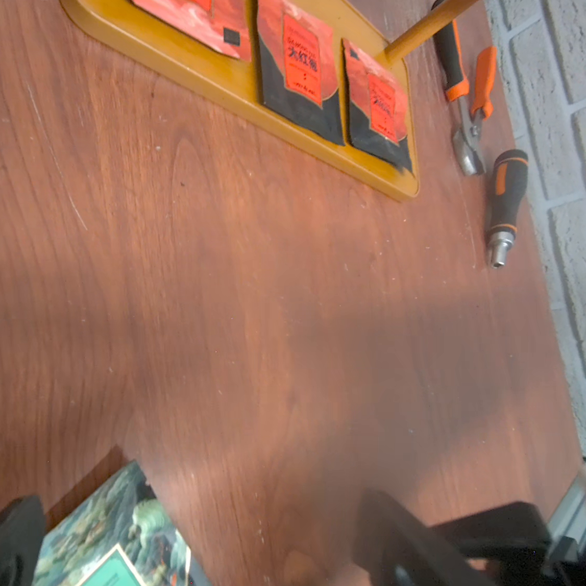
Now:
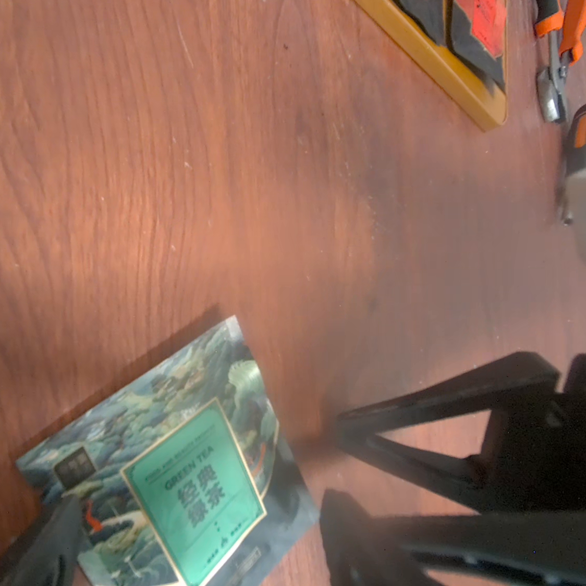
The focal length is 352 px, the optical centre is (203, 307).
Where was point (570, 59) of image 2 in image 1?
[482, 116]
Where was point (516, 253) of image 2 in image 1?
[446, 307]
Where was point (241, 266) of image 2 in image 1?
[146, 402]
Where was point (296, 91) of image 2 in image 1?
[197, 221]
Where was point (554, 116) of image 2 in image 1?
[472, 170]
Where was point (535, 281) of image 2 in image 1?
[470, 328]
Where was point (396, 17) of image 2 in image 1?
[293, 131]
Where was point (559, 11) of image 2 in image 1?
[463, 79]
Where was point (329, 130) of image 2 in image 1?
[234, 246]
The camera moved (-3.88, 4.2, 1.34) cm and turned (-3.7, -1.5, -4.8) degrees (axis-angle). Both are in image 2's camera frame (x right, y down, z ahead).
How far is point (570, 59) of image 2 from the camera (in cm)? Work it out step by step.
Match in image 1: (482, 116)
Lens distortion: small, but non-square pixels can throw off triangulation
Depth by eye ≈ 38.5 cm
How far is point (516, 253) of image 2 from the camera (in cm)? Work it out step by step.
Match in image 1: (446, 307)
Lens distortion: small
With the camera's turn undone = (446, 307) rotated by (3.7, 1.5, 4.8) degrees = (460, 305)
Disparity in x = 460 - 516 = -56 px
Pixels from centre = 460 - 203 = 257 px
Depth = (focal length * move right - pixels from centre * move ahead) / disparity = (352 * (-3.88) - 257 * 1.34) / (-56) = (-1365.76 - 344.38) / (-56) = -1710.14 / (-56) = 30.5 cm
